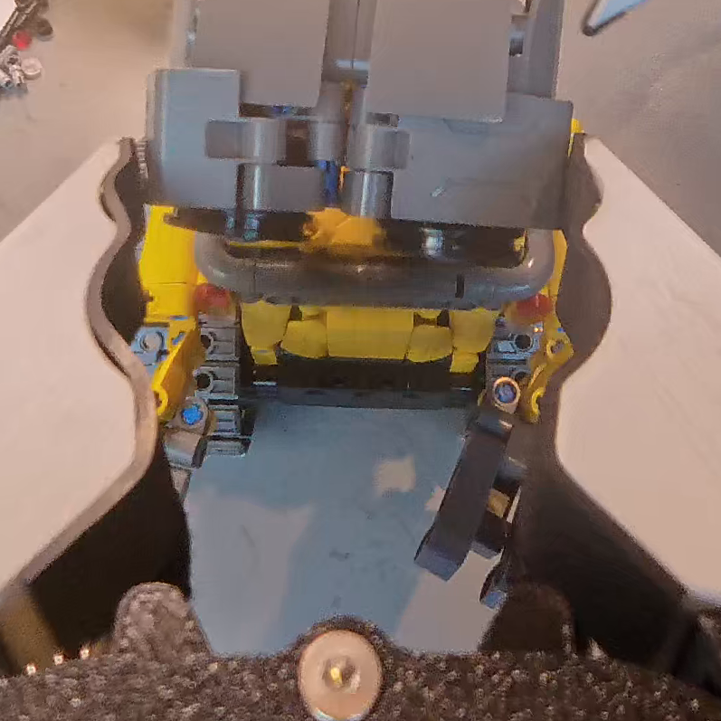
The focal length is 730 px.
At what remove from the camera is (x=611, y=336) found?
0.293 ft

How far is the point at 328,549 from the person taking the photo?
0.878ft

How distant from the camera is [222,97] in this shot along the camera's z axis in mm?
117

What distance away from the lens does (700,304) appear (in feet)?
0.305

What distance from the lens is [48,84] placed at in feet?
1.025

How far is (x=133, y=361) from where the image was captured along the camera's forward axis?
0.281 feet

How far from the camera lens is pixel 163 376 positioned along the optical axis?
0.600 feet

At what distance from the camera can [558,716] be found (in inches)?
2.21
